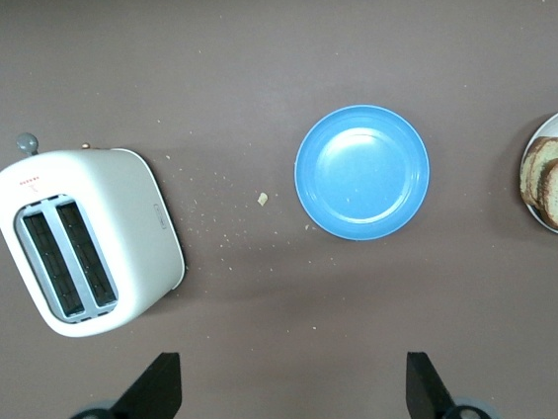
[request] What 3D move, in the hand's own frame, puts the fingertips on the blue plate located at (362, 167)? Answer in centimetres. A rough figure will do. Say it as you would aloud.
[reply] Right eight centimetres, then up ten centimetres, then forward forty-two centimetres.
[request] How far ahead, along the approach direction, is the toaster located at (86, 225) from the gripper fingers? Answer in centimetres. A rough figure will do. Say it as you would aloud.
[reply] Twenty-eight centimetres.
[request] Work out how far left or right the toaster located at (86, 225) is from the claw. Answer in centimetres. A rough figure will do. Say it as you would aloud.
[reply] Left twenty-six centimetres.
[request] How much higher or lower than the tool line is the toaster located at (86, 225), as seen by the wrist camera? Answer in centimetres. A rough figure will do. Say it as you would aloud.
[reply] Up three centimetres.
